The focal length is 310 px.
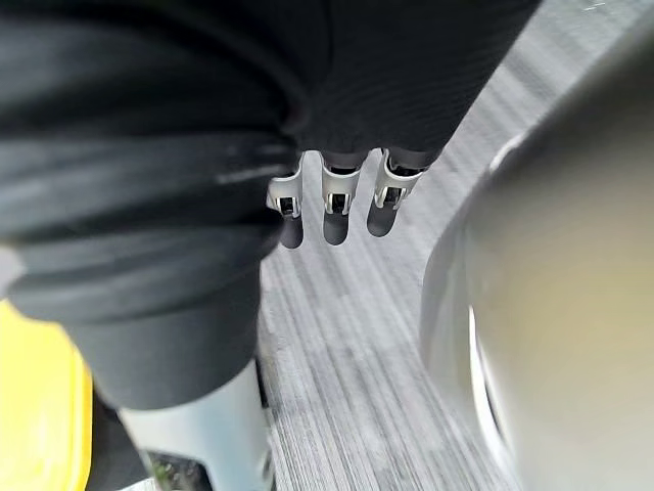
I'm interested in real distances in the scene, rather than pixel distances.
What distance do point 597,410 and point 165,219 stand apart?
0.19 metres

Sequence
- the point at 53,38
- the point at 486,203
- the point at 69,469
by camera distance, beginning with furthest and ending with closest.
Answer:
the point at 69,469, the point at 486,203, the point at 53,38

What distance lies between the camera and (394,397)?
55.8 cm

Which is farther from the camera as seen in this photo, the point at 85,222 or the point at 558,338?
the point at 558,338

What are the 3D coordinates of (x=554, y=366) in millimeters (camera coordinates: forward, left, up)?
(107, -82, -38)

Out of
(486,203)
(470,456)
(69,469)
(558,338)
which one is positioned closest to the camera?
(558,338)

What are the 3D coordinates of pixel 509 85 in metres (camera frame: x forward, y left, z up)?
(0.603, -0.376, 0.336)

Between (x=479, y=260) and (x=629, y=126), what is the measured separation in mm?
64

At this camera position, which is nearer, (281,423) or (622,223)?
(622,223)

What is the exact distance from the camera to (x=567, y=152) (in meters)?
0.11

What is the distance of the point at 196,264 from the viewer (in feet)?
0.16

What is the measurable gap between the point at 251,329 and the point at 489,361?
12.3cm

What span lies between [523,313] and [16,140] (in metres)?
0.14

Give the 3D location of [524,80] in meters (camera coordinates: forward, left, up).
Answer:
(0.592, -0.399, 0.340)

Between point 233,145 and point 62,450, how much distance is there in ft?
1.43

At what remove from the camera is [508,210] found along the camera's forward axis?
119mm

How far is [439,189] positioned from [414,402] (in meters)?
0.40

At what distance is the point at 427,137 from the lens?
0.261 feet

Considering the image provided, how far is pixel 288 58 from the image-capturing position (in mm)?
47

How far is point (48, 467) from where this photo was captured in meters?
0.32

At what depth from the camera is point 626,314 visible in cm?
12.7

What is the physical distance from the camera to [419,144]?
83mm

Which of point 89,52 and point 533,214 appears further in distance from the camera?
point 533,214
